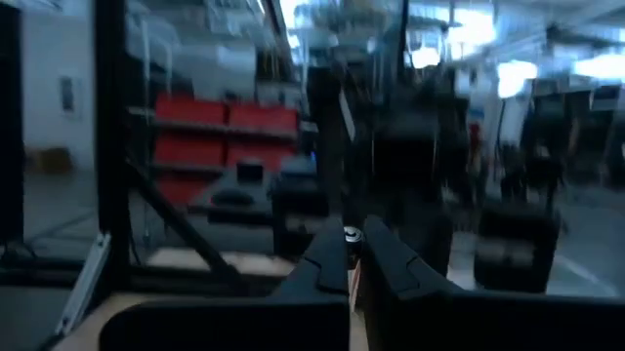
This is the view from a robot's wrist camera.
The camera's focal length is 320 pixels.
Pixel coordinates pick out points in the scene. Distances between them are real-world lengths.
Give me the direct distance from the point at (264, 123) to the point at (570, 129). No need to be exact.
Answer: ~405 centimeters
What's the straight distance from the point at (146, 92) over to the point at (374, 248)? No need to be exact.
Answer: Straight line: 274 centimeters.
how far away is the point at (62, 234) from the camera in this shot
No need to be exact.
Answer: Close to 242 centimeters.
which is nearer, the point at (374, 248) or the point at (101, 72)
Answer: Closer: the point at (374, 248)
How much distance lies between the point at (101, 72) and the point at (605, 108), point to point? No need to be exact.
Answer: Around 542 centimeters.
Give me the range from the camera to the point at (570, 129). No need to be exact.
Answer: 406 centimeters or so.
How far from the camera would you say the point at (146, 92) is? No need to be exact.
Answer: Maybe 240 centimeters.
